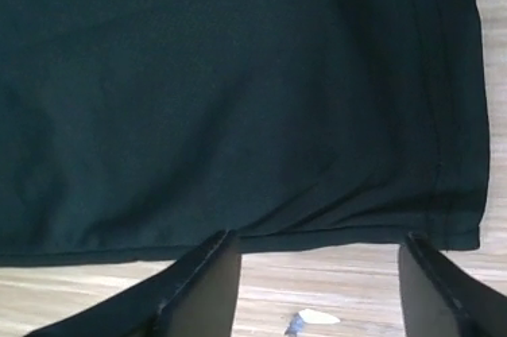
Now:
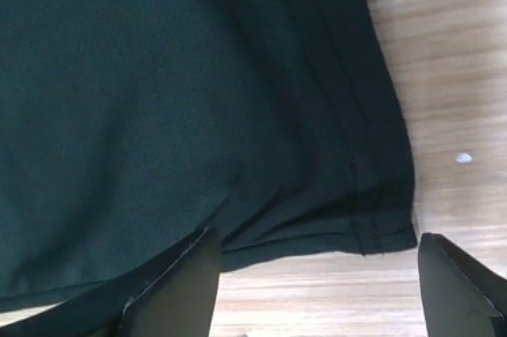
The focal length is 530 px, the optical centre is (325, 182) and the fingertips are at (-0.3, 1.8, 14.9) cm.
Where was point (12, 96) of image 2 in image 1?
[130, 65]
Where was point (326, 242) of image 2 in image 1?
[399, 234]
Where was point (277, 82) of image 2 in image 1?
[384, 86]
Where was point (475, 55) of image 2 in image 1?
out of view
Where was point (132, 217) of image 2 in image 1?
[219, 190]
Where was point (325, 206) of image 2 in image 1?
[404, 201]
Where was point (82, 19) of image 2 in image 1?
[215, 6]
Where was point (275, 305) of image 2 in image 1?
[333, 288]
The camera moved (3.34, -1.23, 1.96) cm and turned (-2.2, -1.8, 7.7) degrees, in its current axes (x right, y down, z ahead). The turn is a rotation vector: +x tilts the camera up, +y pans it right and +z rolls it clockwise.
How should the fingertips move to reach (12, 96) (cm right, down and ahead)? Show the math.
In image 1: (130, 65)
Lens distortion: small
Without the rotation = (130, 65) rotated by (2.2, 1.8, -7.7) degrees = (132, 71)
Disparity in x = 132 - 12 = 120 px
Pixels from centre = 132 - 325 = -193 px
Depth = (focal length · move right - pixels from centre · move ahead) / disparity = (530 · 3.34 - (-193) · 1.96) / 120 = (1770.2 - (-378.28)) / 120 = 2148.48 / 120 = 17.9 cm
Right of the camera ≈ -10.7 cm
Down from the camera ≈ -3.0 cm
Offset = (right, down, depth) - fingertips = (-10.7, -3.0, 17.9) - (-0.3, 1.8, 14.9) = (-10.4, -4.8, 3.0) cm
Would closing now pinch that exact spot? no
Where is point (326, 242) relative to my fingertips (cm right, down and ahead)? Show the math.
In image 1: (399, 234)
Lens distortion: small
Without the rotation = (399, 234) rotated by (2.2, 1.8, -7.7) degrees = (421, 202)
Disparity in x = 421 - 326 = 95 px
Pixels from centre = 421 - 325 = 96 px
Depth = (focal length · move right - pixels from centre · move ahead) / disparity = (530 · 3.34 - 96 · 1.96) / 95 = (1770.2 - 188.16) / 95 = 1582.04 / 95 = 16.7 cm
Right of the camera = (x - centre x) · depth / focal length = (326 - 325) · 16.7 / 530 = 0.0 cm
Down from the camera = (y - centre y) · depth / focal length = (242 - 182) · 16.7 / 530 = 1.9 cm
Offset = (right, down, depth) - fingertips = (0.0, 1.9, 16.7) - (-0.3, 1.8, 14.9) = (0.3, 0.1, 1.8) cm
Would closing now pinch that exact spot? maybe
